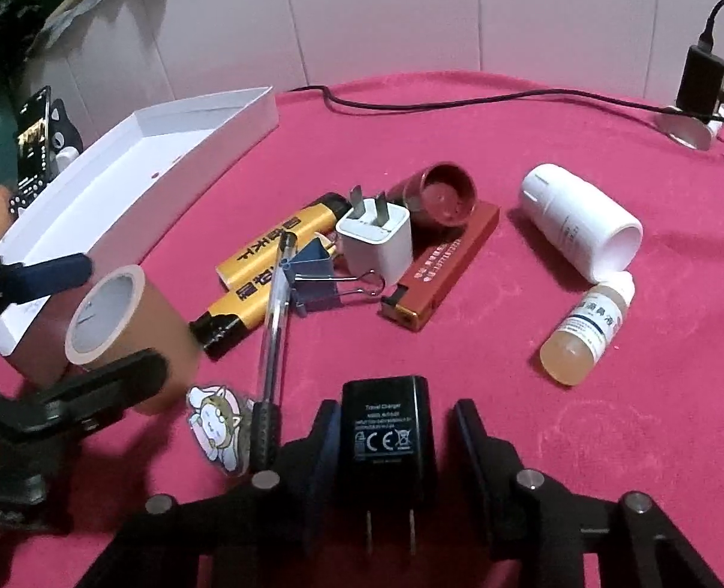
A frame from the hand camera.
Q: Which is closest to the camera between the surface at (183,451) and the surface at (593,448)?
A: Between the surface at (183,451) and the surface at (593,448), the one more in the foreground is the surface at (593,448).
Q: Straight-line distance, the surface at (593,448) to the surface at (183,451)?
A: The real-world distance between the surface at (593,448) and the surface at (183,451) is approximately 15.9 centimetres.
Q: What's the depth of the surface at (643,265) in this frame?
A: From the lens, the surface at (643,265) is about 14.6 centimetres away.
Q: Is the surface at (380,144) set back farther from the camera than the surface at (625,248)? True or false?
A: true
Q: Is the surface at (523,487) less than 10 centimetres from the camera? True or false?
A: true
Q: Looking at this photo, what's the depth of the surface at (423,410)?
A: The image puts the surface at (423,410) at a depth of 10.8 centimetres.
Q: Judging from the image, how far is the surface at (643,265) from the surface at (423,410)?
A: The 3D distance between the surface at (643,265) and the surface at (423,410) comes to 13.8 centimetres.
